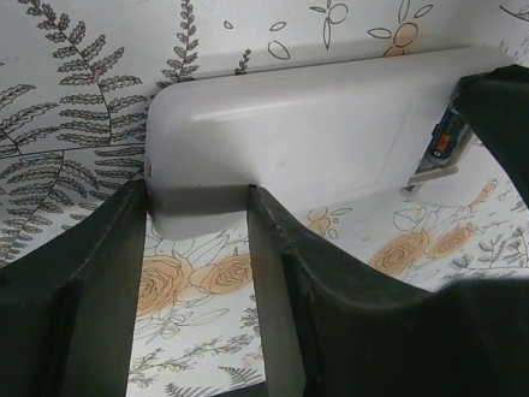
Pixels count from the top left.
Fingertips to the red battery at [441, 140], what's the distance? About 9.7 cm straight-line.
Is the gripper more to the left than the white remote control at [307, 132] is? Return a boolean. true
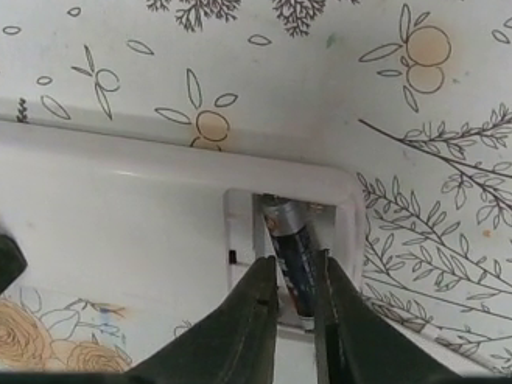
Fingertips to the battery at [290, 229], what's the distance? About 1.4 cm straight-line.
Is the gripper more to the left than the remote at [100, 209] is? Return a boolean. false
